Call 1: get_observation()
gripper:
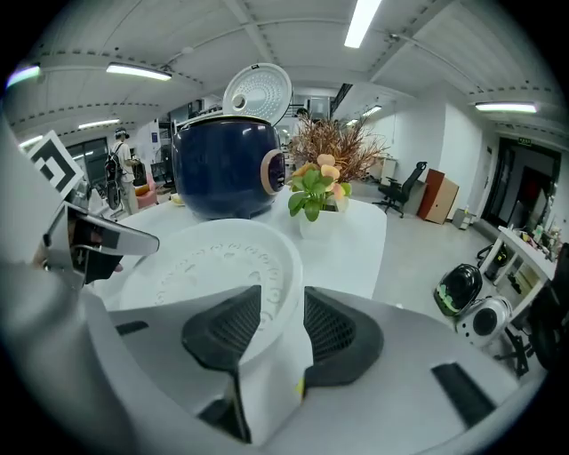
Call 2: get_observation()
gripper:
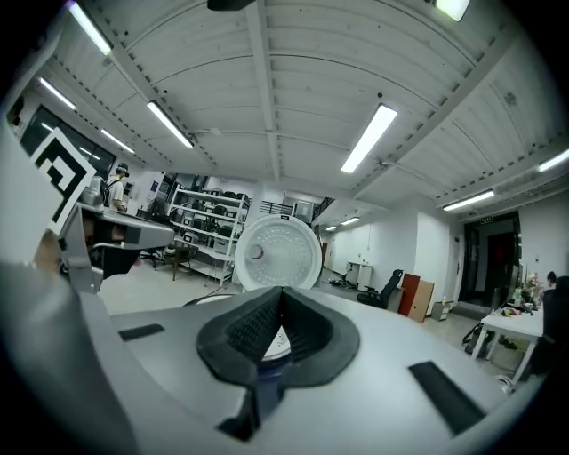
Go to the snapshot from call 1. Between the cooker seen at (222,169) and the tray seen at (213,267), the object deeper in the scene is the cooker.
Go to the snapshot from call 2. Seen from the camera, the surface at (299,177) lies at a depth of 327 cm.
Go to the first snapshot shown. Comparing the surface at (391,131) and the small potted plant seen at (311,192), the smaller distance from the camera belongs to the small potted plant seen at (311,192).
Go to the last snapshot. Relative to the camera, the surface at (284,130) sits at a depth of 190 cm.
